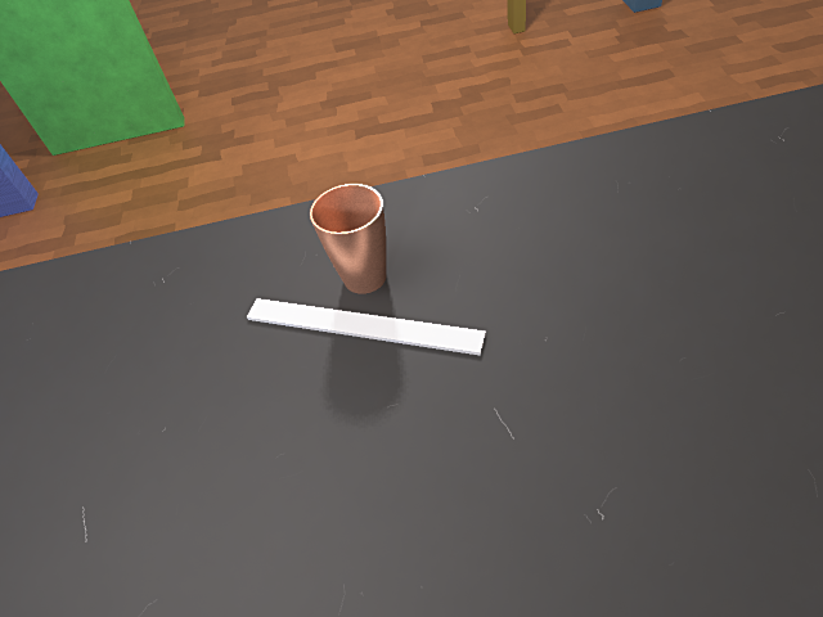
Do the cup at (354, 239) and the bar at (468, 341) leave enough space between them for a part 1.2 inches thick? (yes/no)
no

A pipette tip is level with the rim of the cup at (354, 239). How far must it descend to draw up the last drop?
2.8 inches

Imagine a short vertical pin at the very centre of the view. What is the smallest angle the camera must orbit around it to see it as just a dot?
40 degrees

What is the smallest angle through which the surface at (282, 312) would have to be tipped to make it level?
0 degrees

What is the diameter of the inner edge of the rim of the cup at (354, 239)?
2.0 inches

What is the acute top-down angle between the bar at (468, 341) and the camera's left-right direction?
16 degrees

